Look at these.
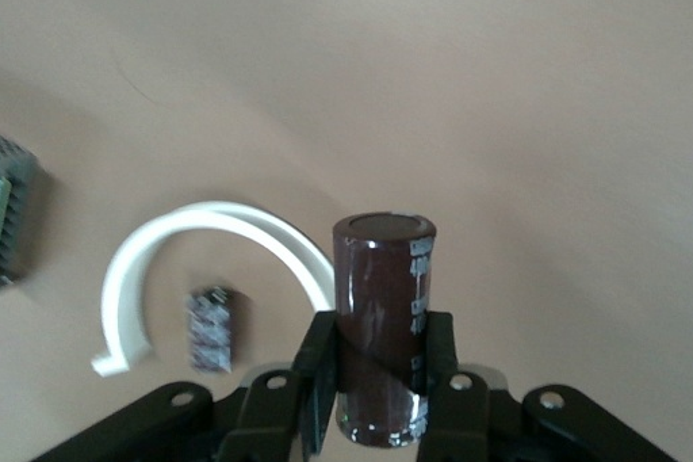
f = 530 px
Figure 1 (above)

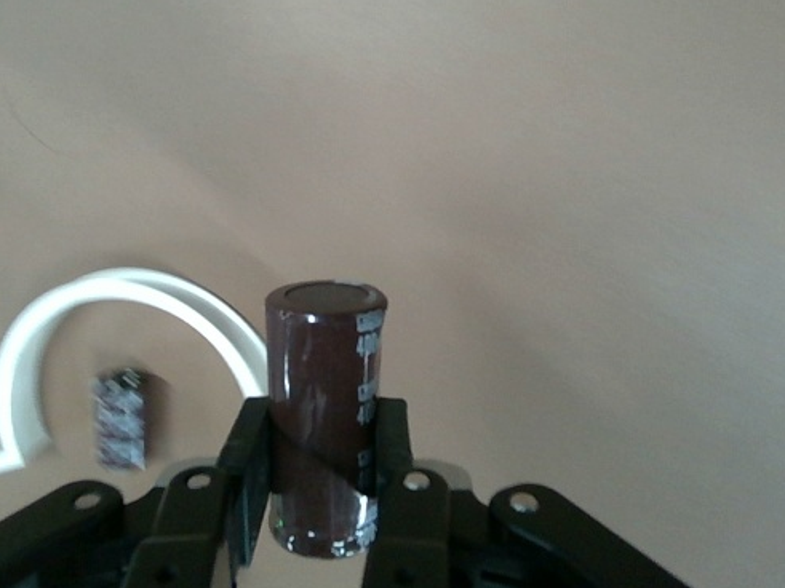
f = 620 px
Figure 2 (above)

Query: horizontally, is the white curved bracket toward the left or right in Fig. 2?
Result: Left.
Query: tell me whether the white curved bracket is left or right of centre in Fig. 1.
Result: Left.
